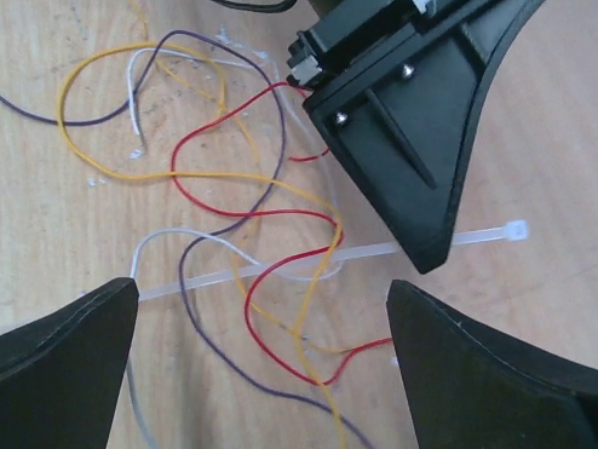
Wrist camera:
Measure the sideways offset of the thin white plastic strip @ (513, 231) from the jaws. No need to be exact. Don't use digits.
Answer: Right seventeen centimetres.
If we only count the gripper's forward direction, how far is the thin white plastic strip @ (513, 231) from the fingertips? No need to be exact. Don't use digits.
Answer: Fourteen centimetres.
